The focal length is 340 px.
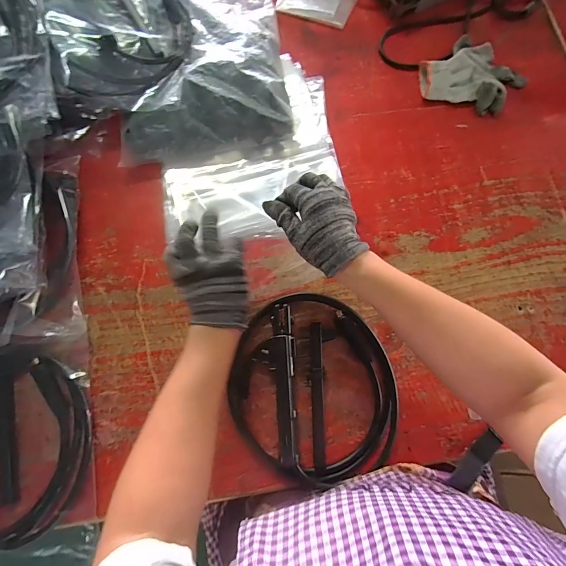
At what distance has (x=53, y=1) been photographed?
1.601 ft

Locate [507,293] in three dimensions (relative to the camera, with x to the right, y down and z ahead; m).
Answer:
(0.334, 0.014, 0.500)

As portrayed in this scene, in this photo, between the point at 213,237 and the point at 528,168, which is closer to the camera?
the point at 213,237

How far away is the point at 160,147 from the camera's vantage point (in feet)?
1.72

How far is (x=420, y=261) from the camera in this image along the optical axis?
51.3 cm

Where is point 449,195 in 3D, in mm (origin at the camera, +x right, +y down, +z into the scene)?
(268, -142, 537)

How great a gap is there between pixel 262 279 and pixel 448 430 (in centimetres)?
32.5

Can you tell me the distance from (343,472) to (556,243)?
0.46m

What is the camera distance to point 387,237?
0.52 m

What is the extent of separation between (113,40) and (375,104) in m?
0.43

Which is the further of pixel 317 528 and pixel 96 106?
pixel 96 106

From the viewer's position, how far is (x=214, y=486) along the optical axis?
1.439 ft

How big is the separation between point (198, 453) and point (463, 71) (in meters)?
0.71

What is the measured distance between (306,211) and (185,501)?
0.957ft

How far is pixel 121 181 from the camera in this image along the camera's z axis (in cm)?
53.7

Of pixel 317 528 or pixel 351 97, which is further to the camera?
pixel 351 97

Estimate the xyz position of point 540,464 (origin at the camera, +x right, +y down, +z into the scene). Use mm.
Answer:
(200, 140, 267)

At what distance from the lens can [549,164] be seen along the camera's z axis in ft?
1.79

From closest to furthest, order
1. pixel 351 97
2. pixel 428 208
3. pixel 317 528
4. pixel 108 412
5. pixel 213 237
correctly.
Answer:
1. pixel 317 528
2. pixel 213 237
3. pixel 108 412
4. pixel 428 208
5. pixel 351 97

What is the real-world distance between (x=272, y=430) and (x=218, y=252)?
24.6 cm

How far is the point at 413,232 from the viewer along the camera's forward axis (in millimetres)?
523

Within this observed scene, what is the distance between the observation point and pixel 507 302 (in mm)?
498

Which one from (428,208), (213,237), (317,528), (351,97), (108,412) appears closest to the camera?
(317,528)
